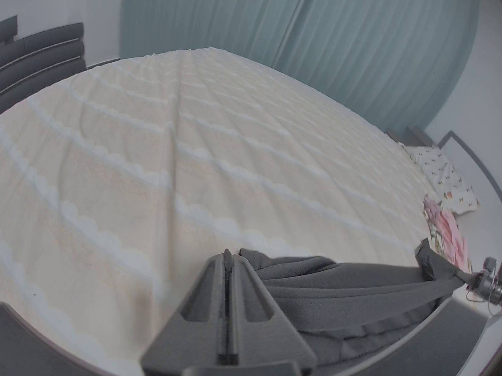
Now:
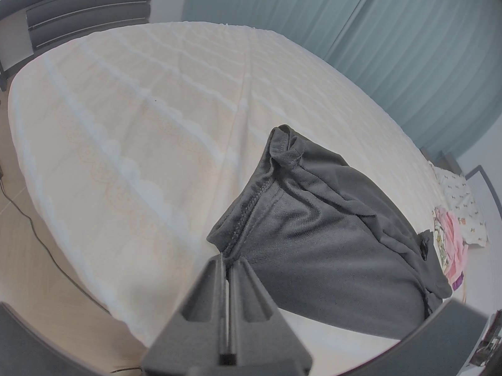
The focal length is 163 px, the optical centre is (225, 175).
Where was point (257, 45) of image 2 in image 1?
[191, 75]
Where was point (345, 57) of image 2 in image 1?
[294, 58]
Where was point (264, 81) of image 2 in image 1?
[199, 152]
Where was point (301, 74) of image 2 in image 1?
[253, 105]
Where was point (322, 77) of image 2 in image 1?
[277, 95]
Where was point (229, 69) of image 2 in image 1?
[140, 150]
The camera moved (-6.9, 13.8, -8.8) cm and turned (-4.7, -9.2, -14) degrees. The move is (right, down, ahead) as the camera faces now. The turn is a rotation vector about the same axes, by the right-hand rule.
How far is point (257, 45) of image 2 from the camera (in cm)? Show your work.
In image 1: (191, 75)
Lens distortion: too large to triangulate
Depth ≈ 47.0 cm
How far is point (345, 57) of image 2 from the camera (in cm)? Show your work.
In image 1: (294, 58)
Lens distortion: too large to triangulate
Depth ≈ 96.0 cm
